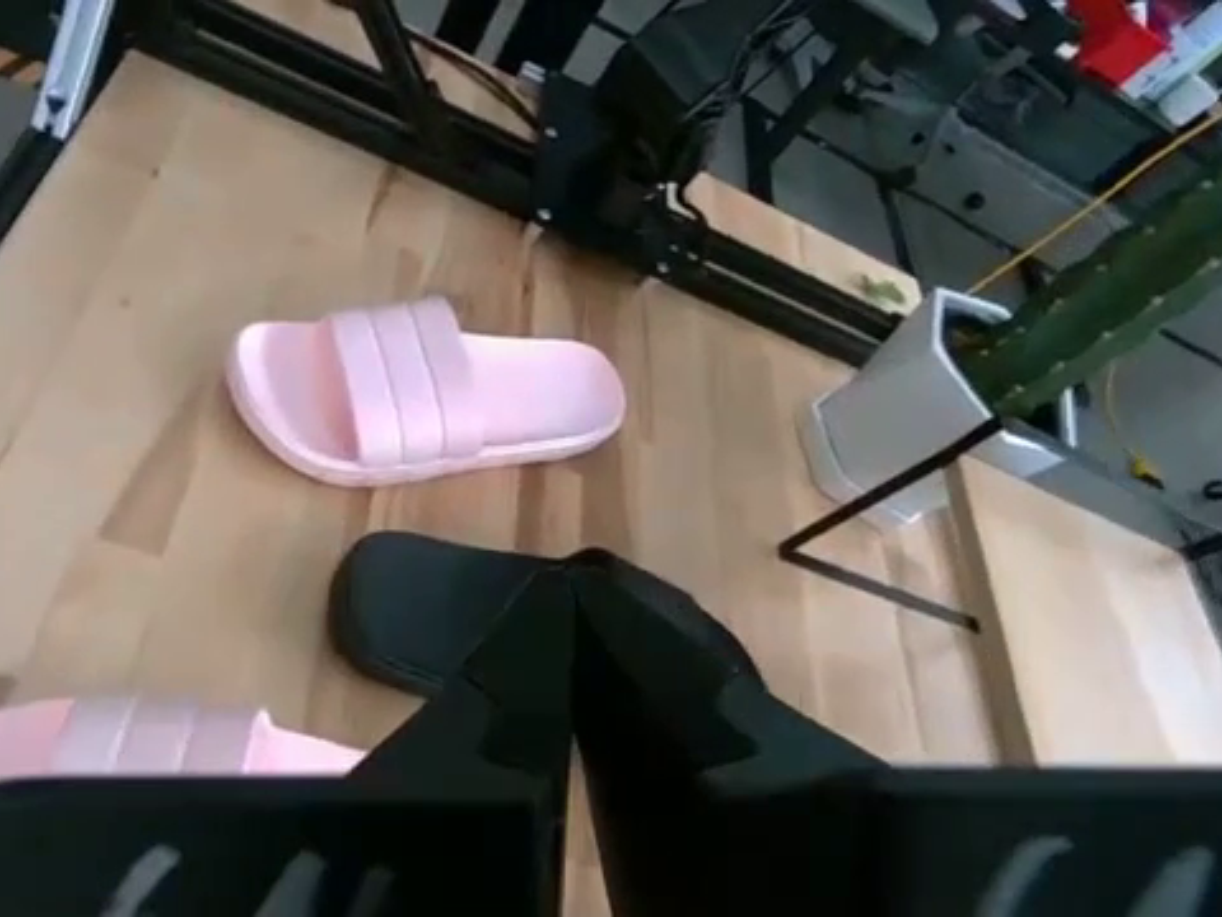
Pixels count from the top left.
[request] Looking at this image, is the pink slide @ 390,398 narrow enough for a gripper whose fingers open to 20 centimeters? True or false?
[reply] True
[request] Would the black slide @ 423,589 need to be nudged right or left to be horizontally centred in the image?
[reply] Right
[request] Hey, in this wrist-cam shot, is the black slide @ 423,589 down or up from the pink slide @ 390,398?
[reply] Down
